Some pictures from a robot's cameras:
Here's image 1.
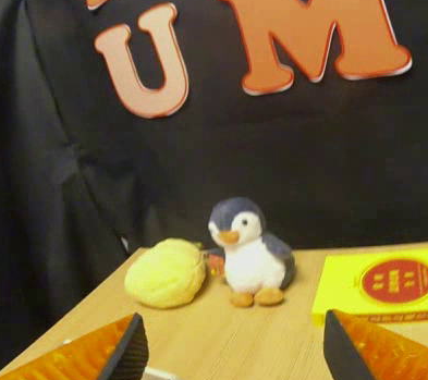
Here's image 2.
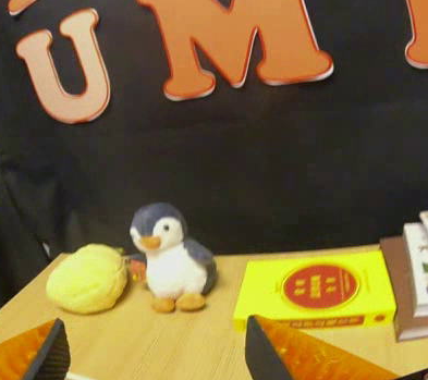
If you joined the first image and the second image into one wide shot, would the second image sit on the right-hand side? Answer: yes
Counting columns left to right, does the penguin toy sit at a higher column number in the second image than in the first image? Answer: no
